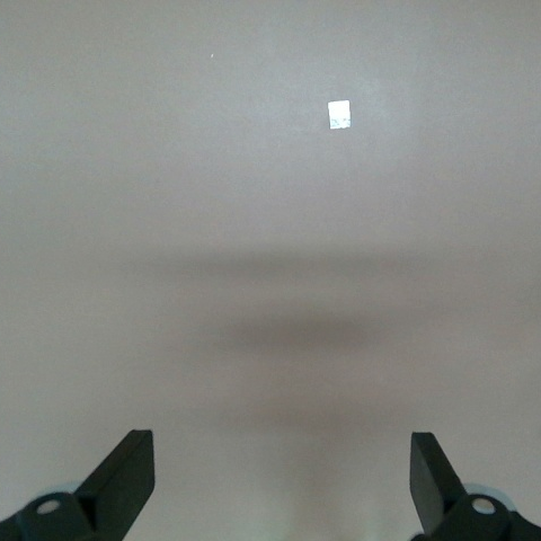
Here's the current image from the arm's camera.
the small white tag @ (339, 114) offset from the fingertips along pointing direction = 371 millimetres
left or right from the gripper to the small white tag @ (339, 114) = right
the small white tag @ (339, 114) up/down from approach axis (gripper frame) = up: 221 millimetres
